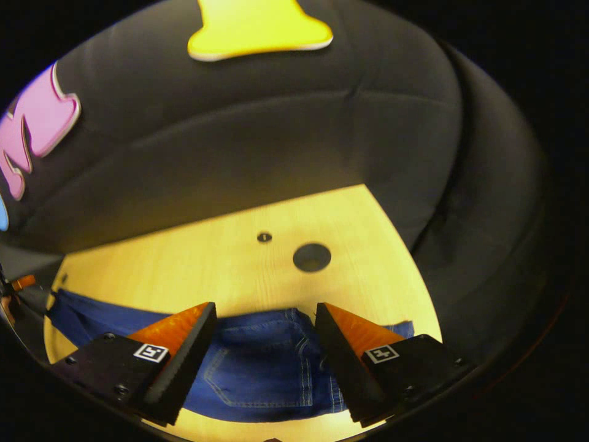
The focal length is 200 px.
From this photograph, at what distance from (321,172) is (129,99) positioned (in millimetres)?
338

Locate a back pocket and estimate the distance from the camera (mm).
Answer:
(261, 375), 161 mm

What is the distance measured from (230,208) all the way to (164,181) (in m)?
0.143

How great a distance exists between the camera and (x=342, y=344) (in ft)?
0.283

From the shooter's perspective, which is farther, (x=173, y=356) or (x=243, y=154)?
(x=243, y=154)

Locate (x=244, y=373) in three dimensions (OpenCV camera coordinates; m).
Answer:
(-0.049, 0.209, 0.163)

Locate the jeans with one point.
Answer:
(113, 317)

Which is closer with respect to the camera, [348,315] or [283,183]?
[348,315]

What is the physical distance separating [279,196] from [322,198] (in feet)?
0.286

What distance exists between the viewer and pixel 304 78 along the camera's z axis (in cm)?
19.1

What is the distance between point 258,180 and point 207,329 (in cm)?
27.4

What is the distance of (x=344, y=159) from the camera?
1.058ft

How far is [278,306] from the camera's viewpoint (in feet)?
0.832

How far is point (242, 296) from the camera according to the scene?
0.270 m

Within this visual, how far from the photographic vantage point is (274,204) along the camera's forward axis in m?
0.397

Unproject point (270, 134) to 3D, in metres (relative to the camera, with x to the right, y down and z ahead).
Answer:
(-0.030, -0.141, 0.256)

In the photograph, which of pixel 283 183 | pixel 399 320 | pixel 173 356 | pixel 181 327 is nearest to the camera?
pixel 173 356

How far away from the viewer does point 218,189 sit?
32.0 cm

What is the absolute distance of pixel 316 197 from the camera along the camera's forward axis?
0.395m
